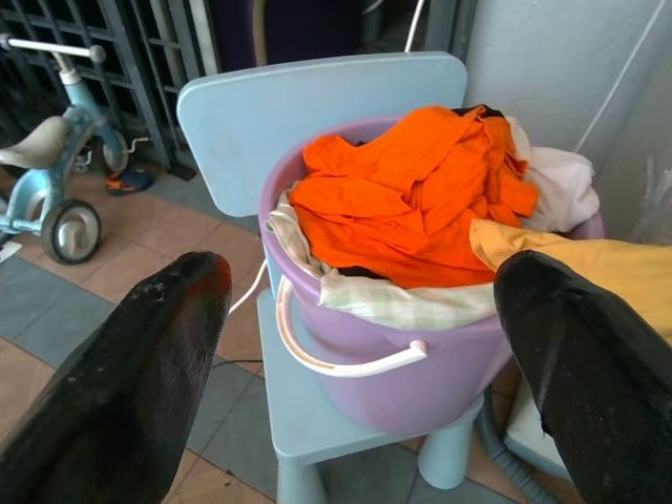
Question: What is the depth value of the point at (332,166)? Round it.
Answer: 0.47 metres

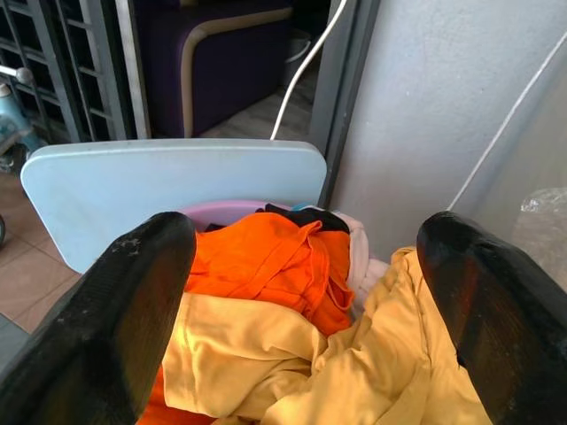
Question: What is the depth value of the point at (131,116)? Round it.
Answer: 1.30 metres

